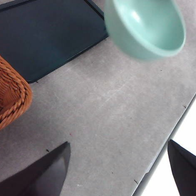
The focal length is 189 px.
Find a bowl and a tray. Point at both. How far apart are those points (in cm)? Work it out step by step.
Bowl: pixel (146, 27), depth ≈ 36.7 cm
Tray: pixel (37, 37), depth ≈ 36.9 cm
Gap across the image ≈ 21.0 cm
Depth gap = 36.9 - 36.7 = 0.2 cm
Straight-line distance = √(gap across the image² + depth gap²) = √(21.0² + 0.2²) = 21.0 cm
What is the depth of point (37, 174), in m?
0.083
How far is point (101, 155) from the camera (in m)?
0.328
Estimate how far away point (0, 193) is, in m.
0.070
